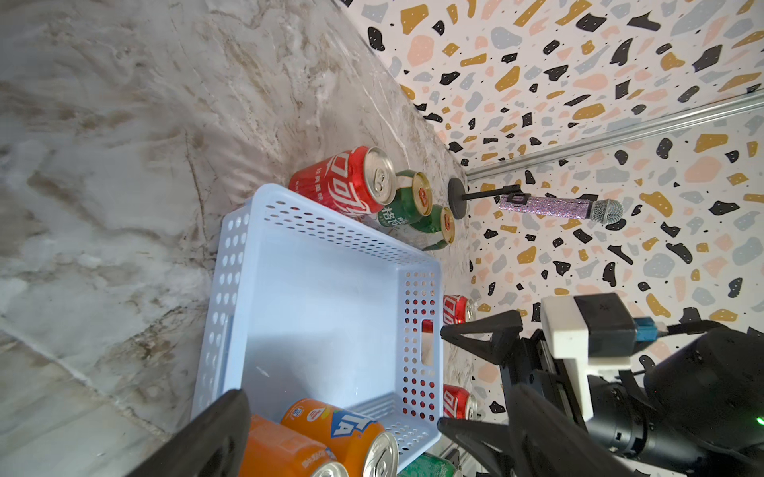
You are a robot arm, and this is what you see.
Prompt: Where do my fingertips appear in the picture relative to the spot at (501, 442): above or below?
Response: above

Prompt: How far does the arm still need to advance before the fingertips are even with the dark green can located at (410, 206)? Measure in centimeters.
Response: 24.5 centimeters

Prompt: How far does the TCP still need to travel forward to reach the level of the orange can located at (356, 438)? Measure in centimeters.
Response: 7.1 centimeters

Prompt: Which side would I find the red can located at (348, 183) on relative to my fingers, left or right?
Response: left

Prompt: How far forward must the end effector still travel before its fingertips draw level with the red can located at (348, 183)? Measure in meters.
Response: 0.185 meters

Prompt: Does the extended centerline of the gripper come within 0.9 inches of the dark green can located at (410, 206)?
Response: no

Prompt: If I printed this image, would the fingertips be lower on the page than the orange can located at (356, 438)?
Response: no

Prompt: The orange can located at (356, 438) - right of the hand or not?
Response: no

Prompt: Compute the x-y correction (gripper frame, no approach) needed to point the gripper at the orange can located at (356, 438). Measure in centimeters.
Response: left by 1.7 centimeters, then down by 14.7 centimeters

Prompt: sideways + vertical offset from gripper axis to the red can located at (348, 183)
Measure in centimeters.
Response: left by 2.6 centimeters, then up by 2.7 centimeters

